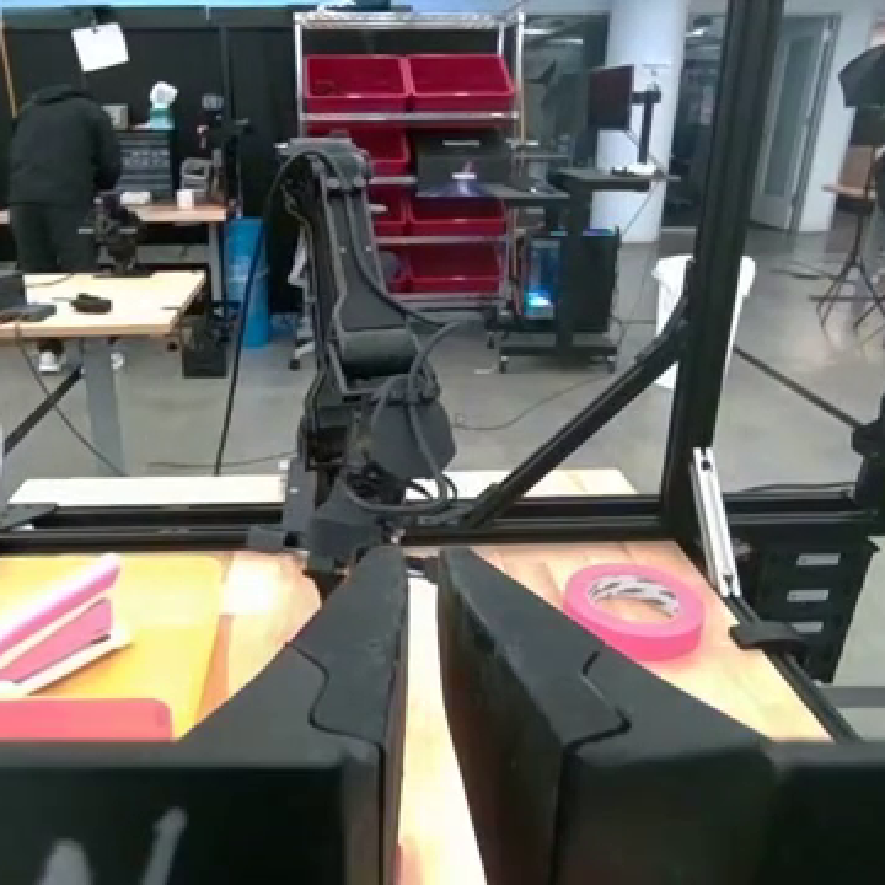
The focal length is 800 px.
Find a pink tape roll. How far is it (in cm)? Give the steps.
Pixel: (650, 640)
Opposite edges: (564, 598), (701, 625)
Apparent size = √((701 − 564)² + (625 − 598)²) = 140 px
Real size ≈ 11.6 cm
Distance from the camera = focal length × real size / apparent size = 800 × 11.6 / 140 = 66.3 cm
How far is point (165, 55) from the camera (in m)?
3.929
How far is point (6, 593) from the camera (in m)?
0.707
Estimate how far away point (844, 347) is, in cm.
417.6
